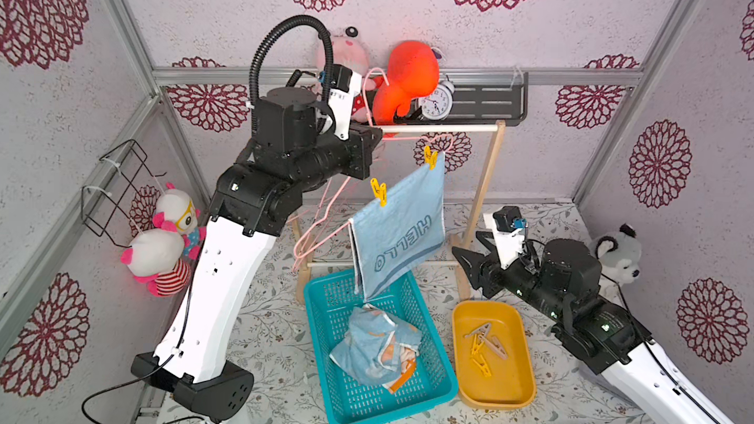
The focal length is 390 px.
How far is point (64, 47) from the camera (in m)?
0.699
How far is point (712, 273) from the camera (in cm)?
79.2
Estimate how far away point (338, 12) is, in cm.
84.7
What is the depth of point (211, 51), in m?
0.912
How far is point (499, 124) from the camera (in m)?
0.725
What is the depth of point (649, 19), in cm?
86.4
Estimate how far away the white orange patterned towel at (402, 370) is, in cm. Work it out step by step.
Actual span ≈ 10.7 cm
Edges: (393, 393), (411, 347)
Span in pixels = √((411 - 393)² + (393 - 347)²) = 49 px
Depth = focal length · actual span / span in pixels = 390 · 10.7 / 49 = 85.2 cm
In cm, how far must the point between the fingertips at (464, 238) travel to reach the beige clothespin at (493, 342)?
36.1
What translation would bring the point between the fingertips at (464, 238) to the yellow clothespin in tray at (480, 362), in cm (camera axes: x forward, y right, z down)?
21.0, 8.3, 28.3
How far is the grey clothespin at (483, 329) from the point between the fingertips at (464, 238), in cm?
36.0
